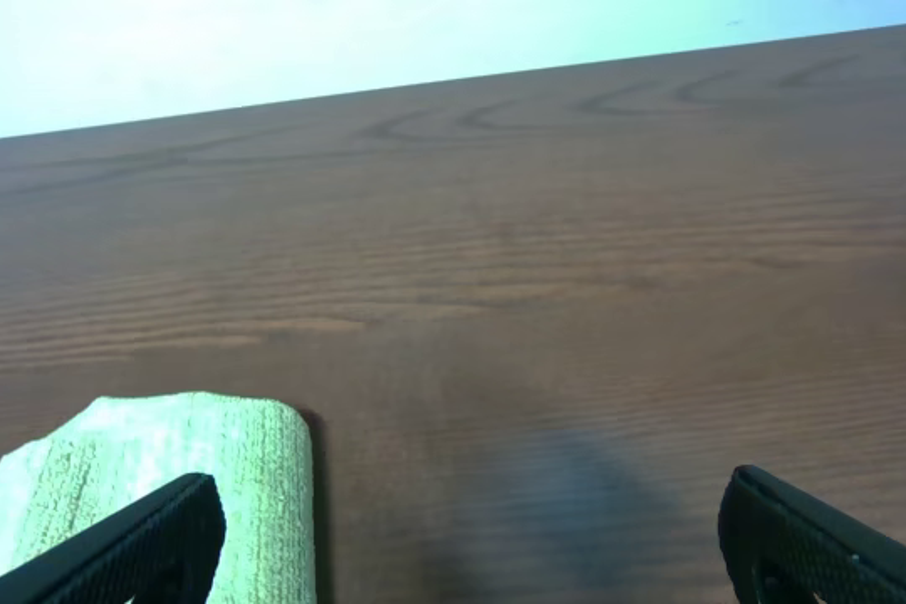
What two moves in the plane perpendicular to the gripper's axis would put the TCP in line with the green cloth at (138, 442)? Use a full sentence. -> The in-plane displacement from the gripper axis to the green cloth at (138, 442) amounts to 13.9 centimeters left and 8.4 centimeters down.
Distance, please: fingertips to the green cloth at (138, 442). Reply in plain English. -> Straight-line range from the fingertips to the green cloth at (138, 442): 19.7 centimeters.
